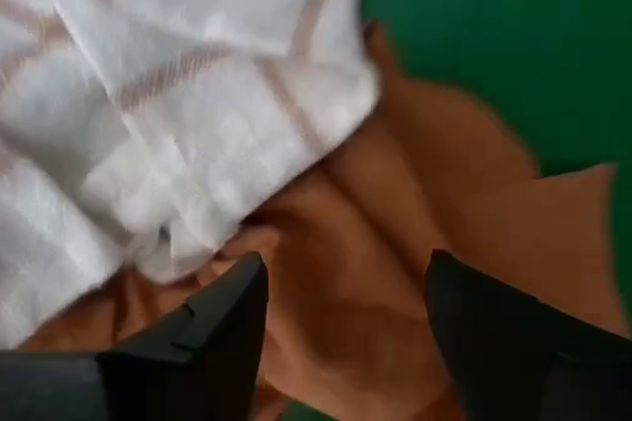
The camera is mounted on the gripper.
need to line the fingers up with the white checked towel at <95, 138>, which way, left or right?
left
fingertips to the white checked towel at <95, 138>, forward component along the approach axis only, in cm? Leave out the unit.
1.8
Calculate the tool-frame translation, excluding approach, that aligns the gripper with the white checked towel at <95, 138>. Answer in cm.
left by 7.2 and up by 3.4
